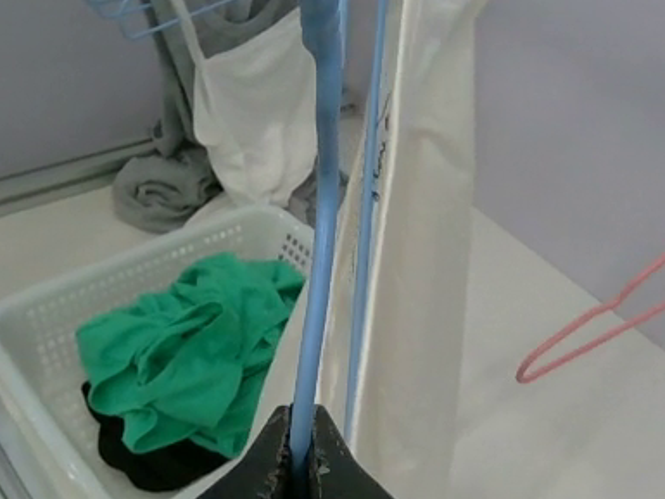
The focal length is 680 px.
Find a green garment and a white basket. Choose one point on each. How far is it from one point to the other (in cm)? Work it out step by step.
Green garment: at (175, 363), depth ≈ 56.5 cm
White basket: at (26, 328), depth ≈ 61.9 cm
Offset in the image plane ≈ 15.1 cm
Depth offset = 61.9 − 56.5 = 5.4 cm
Total distance = √(offset in the image plane² + depth offset²) = √(15.1² + 5.4²) = 16.0 cm
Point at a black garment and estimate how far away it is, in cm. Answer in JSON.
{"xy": [168, 468], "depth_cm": 58.4}
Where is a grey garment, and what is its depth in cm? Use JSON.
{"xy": [161, 192], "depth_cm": 85.4}
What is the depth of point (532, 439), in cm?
73.4
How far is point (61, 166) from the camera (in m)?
0.884
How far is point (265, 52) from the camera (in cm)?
77.8
